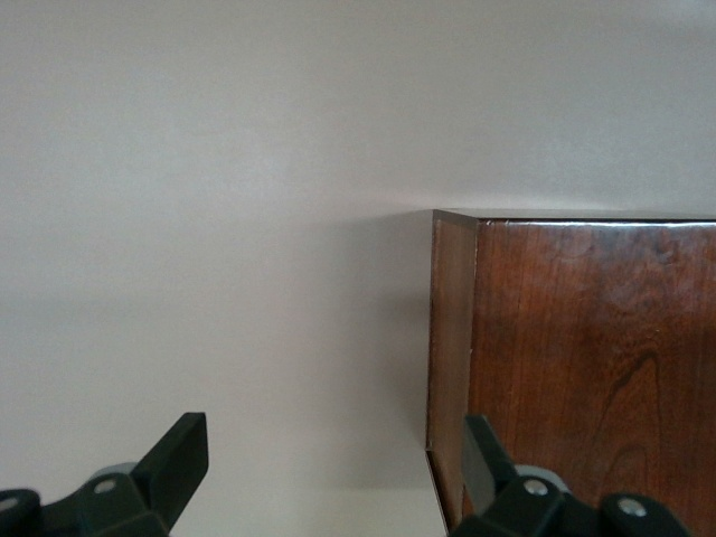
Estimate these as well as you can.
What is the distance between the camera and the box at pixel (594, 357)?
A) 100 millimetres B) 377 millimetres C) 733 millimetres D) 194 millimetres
B)
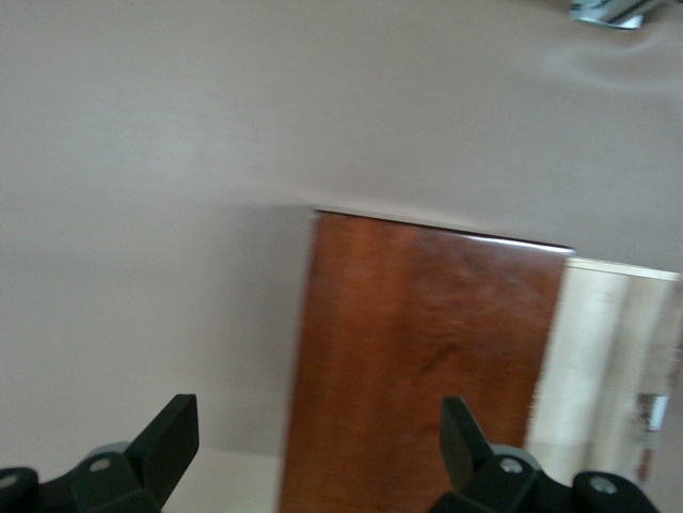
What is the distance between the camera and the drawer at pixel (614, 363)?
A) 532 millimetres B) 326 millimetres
A)
